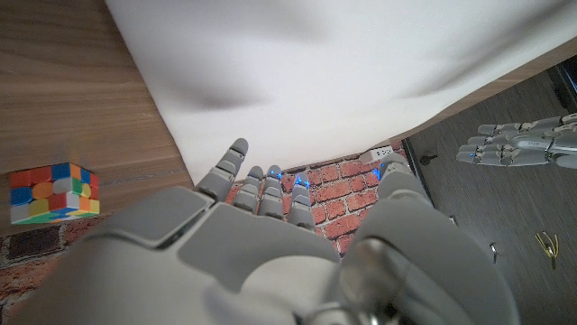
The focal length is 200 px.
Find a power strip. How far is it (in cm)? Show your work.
Location: (373, 154)
Edge pixels: (360, 160), (392, 149)
Size in pixels = √((392 − 360)² + (160 − 149)²) = 34 px
Actual size ≈ 15.9 cm
Distance from the camera = focal length × actual size / size in pixels = 200 × 15.9 / 34 = 93.5 cm
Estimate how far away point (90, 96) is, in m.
0.171
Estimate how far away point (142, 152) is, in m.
0.290
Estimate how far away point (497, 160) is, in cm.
29.6
